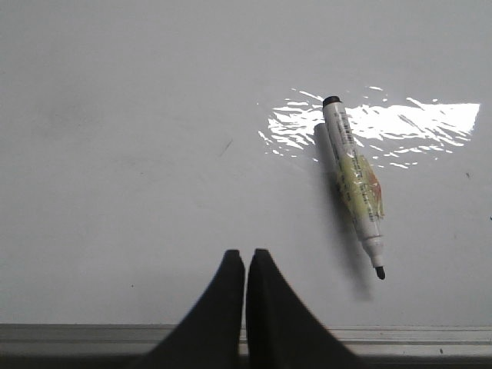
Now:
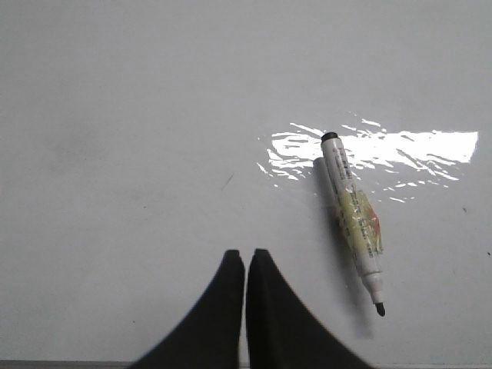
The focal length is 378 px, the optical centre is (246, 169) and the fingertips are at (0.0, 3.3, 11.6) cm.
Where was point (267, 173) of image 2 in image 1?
[267, 139]
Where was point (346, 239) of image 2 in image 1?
[347, 204]
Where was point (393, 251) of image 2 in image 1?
[395, 216]
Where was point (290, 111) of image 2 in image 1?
[291, 76]
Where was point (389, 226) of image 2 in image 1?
[390, 191]
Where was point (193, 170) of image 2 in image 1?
[190, 136]
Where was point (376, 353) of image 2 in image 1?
[375, 315]
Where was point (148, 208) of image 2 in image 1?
[146, 175]
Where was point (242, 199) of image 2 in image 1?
[241, 166]
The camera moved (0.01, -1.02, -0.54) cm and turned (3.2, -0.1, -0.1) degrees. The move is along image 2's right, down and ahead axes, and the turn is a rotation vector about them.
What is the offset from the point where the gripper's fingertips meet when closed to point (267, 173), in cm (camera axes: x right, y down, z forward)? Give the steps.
Same point in image 1: (267, 139)
Lens distortion: small
Corrected for the turn = (267, 139) rotated by (-3.2, 0.1, 0.1) degrees = (268, 160)
Disparity in y = 160 − 173 = -13 px
Pixels from centre = 160 − 169 = -9 px
Depth = (focal length × move down − pixels from centre × move ahead) / disparity = (378 × (-1.02) − (-9) × (-0.54)) / (-13) = (-385.56 − 4.86) / (-13) = -390.42 / (-13) = 30.0 cm
Right of the camera = (x − centre x) × depth / focal length = (267 − 246) × 30.0 / 378 = 1.7 cm
Down from the camera = (y − centre y) × depth / focal length = (173 − 169) × 30.0 / 378 = 0.3 cm
Offset = (right, down, depth) − fingertips = (1.7, 0.3, 30.0) − (0.0, 3.3, 11.6) = (1.7, -3.0, 18.4) cm
Is that point where the fingertips would close? no
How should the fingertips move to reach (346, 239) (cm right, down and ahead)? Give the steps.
Same point in image 1: (347, 204)
Lens distortion: small
Corrected for the turn = (347, 204) rotated by (-3.2, 0.1, 0.1) degrees = (348, 226)
Disparity in y = 226 − 239 = -13 px
Pixels from centre = 226 − 169 = 57 px
Depth = (focal length × move down − pixels from centre × move ahead) / disparity = (378 × (-1.02) − 57 × (-0.54)) / (-13) = (-385.56 − (-30.78)) / (-13) = -354.78 / (-13) = 27.3 cm
Right of the camera = (x − centre x) × depth / focal length = (346 − 246) × 27.3 / 378 = 7.2 cm
Down from the camera = (y − centre y) × depth / focal length = (239 − 169) × 27.3 / 378 = 5.1 cm
Offset = (right, down, depth) − fingertips = (7.2, 5.1, 27.3) − (0.0, 3.3, 11.6) = (7.2, 1.8, 15.7) cm
Is that point where the fingertips would close? no
